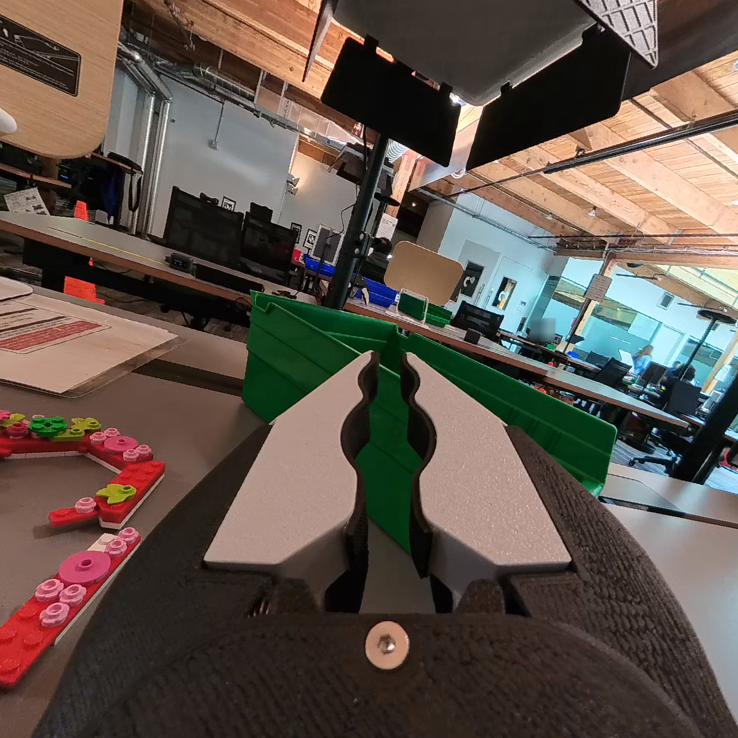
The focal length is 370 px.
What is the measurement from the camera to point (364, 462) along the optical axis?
0.801 feet

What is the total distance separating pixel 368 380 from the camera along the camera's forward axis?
122 mm

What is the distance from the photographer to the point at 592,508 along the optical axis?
0.070m

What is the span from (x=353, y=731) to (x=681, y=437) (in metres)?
4.777

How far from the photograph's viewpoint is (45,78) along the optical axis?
0.376 m

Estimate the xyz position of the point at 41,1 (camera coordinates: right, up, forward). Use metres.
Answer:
(-0.292, 0.328, 0.371)

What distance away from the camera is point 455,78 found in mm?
453

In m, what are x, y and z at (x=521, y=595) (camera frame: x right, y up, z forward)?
(0.025, -0.037, 0.056)

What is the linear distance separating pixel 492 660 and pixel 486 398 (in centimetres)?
36.3

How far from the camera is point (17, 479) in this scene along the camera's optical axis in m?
0.194

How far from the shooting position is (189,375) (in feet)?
1.240

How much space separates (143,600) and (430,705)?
0.047 meters

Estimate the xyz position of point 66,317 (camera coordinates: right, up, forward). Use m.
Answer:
(-0.314, 0.052, 0.413)

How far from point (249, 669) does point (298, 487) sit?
0.113 feet

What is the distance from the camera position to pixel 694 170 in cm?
451.8

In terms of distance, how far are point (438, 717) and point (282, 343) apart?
0.282 m

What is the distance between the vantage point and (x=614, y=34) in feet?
0.751
